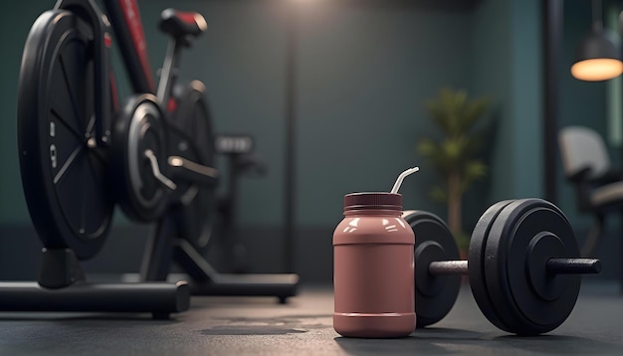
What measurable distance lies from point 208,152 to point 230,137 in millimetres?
1821

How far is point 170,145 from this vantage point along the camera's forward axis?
252 cm

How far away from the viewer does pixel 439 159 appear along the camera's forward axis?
5.71 metres

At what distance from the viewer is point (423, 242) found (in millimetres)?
1552

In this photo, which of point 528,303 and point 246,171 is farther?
point 246,171

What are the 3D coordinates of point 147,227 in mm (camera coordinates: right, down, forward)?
(-1328, 399, 5980)

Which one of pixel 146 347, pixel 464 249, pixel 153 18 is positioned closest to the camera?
pixel 146 347

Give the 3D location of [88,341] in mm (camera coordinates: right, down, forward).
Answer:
(-417, 306, 1378)

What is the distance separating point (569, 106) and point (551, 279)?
4.94 m

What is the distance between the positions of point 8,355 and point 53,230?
2.21ft

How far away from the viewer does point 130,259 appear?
19.5 ft

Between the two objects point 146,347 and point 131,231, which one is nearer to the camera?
point 146,347

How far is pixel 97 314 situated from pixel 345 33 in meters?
4.65

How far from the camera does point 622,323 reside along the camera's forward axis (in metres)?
1.83

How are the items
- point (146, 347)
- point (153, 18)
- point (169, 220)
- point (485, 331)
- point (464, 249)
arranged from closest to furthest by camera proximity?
point (146, 347), point (485, 331), point (169, 220), point (464, 249), point (153, 18)

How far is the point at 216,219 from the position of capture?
530 centimetres

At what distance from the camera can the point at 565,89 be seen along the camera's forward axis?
19.5 ft

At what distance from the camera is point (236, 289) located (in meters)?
2.80

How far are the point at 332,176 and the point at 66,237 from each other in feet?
14.3

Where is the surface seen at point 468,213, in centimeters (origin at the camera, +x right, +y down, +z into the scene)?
(130, 29, 612)

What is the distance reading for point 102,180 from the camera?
7.02ft

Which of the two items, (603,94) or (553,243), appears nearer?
(553,243)

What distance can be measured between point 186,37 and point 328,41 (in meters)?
3.71
